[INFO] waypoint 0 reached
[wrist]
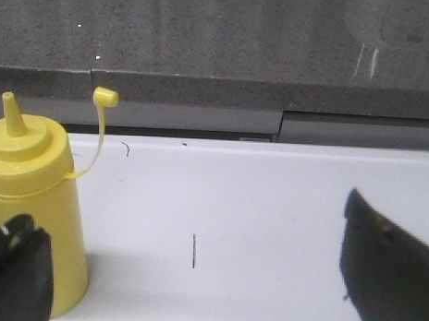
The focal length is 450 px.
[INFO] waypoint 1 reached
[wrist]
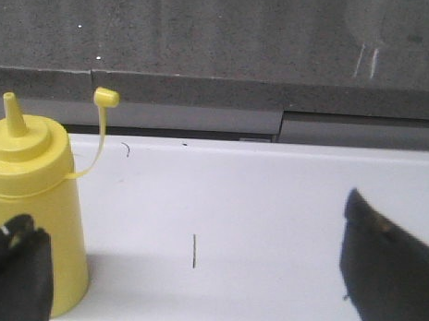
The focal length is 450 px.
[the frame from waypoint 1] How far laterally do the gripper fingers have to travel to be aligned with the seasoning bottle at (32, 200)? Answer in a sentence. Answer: The left/right displacement of the seasoning bottle at (32, 200) relative to the tool tip is 9.9cm left.
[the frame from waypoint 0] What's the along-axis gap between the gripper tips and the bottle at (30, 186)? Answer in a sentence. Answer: For the fingertips to be even with the bottle at (30, 186), the arm must advance 15.0cm.
